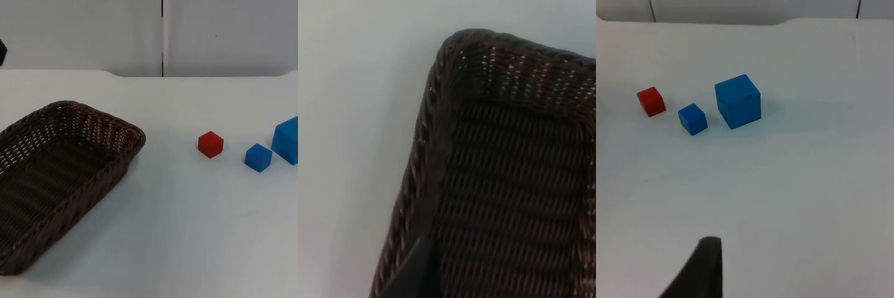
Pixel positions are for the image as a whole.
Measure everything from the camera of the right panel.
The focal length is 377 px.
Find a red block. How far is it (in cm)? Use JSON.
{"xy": [652, 101], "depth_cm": 55.8}
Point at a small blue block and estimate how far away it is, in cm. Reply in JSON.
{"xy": [693, 118], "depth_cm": 52.7}
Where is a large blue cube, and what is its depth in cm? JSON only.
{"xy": [738, 101], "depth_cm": 51.3}
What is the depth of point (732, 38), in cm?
69.7
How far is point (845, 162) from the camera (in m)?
0.492
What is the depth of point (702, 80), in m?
0.624
